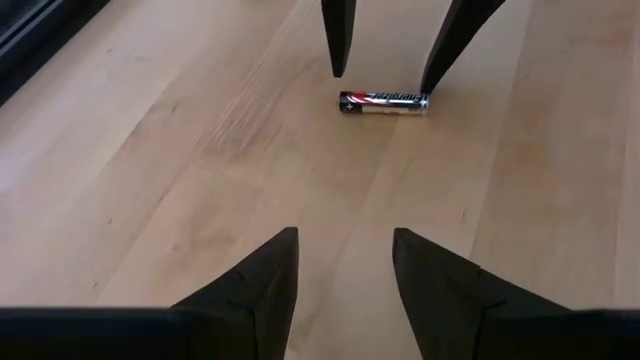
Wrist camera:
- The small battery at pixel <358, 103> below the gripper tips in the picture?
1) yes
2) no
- 2
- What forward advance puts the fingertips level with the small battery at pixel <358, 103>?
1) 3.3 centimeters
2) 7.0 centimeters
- 2
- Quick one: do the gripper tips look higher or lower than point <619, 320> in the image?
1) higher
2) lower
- 1
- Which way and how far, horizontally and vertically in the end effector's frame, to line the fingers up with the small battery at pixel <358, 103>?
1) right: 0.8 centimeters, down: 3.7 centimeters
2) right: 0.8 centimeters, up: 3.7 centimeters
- 2
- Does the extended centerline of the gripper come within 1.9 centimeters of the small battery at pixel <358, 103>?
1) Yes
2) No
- 2
